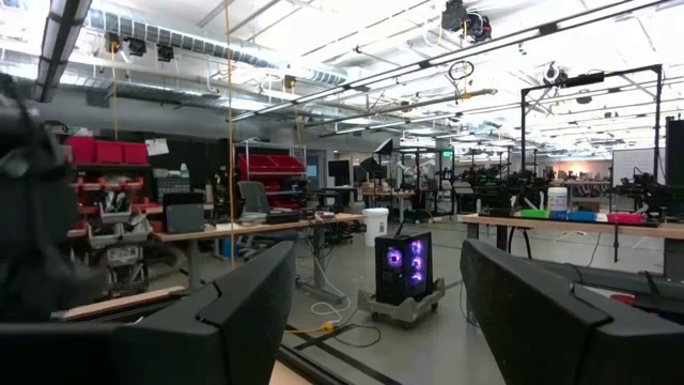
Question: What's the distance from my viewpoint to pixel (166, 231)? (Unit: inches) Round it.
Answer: 77 in

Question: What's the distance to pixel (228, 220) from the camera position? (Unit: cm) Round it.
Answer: 244 cm

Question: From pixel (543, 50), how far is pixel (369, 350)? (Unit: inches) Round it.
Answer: 144 in

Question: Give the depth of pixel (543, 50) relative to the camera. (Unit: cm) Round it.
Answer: 374 cm

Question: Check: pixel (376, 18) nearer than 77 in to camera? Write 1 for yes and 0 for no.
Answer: 0

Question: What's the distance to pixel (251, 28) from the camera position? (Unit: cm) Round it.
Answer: 351 cm

